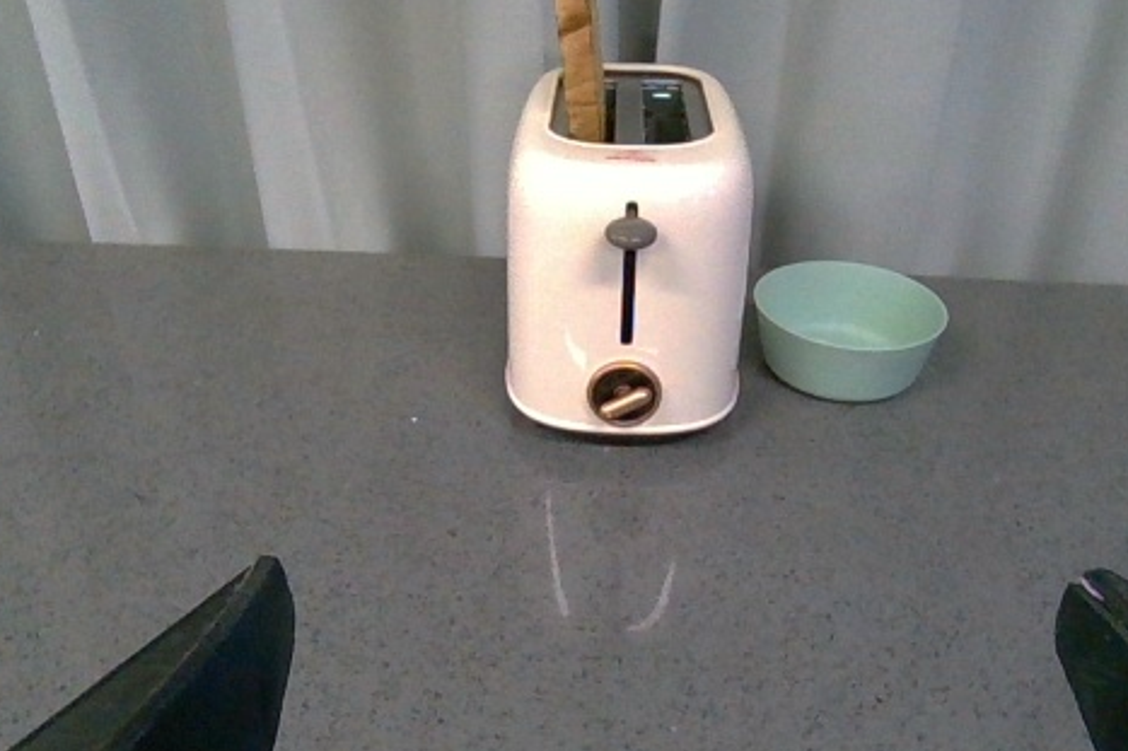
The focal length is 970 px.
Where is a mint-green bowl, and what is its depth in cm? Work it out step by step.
Pixel: (827, 310)
Opposite edges: (759, 332), (940, 332)
Apparent span = 940 - 759 = 181 px
Real span ≈ 11.6 cm
Depth = focal length * real span / apparent span = 970 * 11.6 / 181 = 62.2 cm
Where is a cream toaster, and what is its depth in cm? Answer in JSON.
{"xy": [626, 230], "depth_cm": 44.9}
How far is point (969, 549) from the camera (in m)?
0.479
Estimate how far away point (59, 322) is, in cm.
67.8
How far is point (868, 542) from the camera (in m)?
0.483
